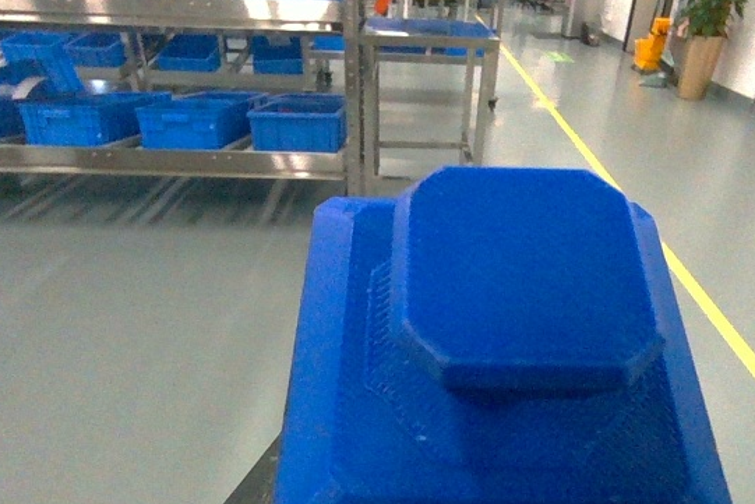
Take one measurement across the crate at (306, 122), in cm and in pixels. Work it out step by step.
True size ≈ 36.4 cm
Edge pixels: (250, 122), (345, 122)
Apparent size = 345 - 250 = 95 px
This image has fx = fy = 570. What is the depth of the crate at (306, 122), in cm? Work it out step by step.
Depth = focal length * true size / apparent size = 570 * 36.4 / 95 = 218.4 cm
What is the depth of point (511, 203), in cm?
6.5
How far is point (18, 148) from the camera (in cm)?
218.1
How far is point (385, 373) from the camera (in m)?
0.06
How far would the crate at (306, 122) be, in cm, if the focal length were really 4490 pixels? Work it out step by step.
Depth = focal length * true size / apparent size = 4490 * 36.4 / 95 = 1720.4 cm
